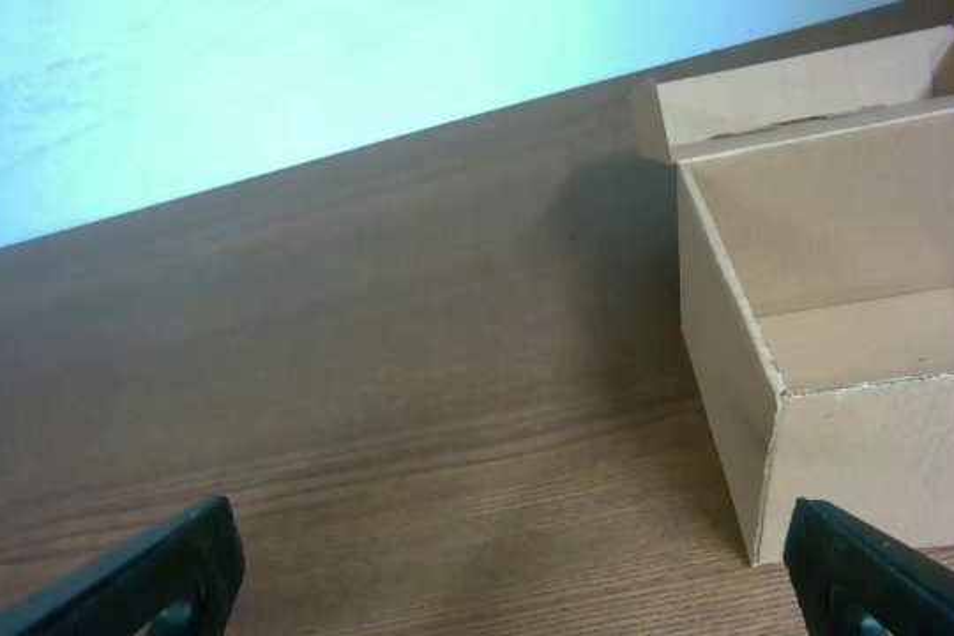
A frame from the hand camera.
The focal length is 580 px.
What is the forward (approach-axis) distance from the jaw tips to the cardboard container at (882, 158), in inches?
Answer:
Approx. 7.0 in.
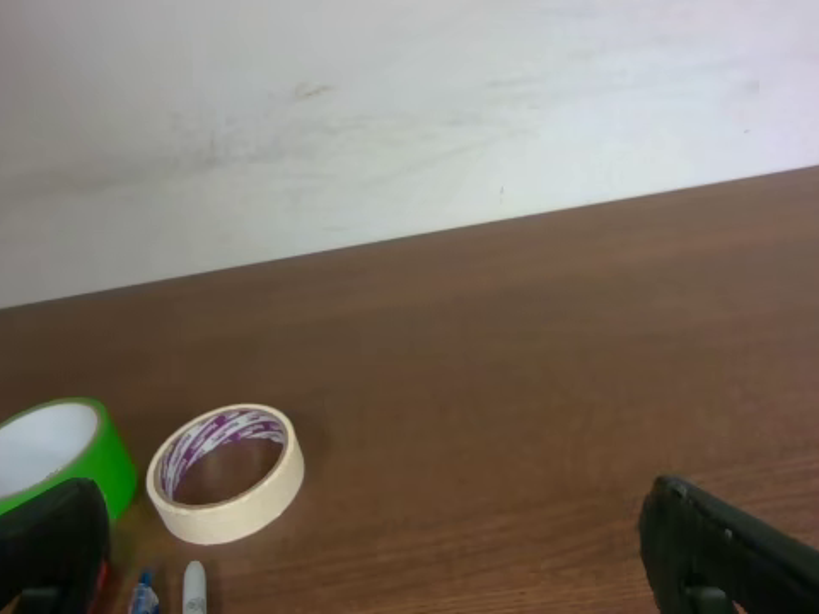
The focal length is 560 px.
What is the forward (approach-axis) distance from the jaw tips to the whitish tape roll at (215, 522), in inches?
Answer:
Approx. 5.7 in.
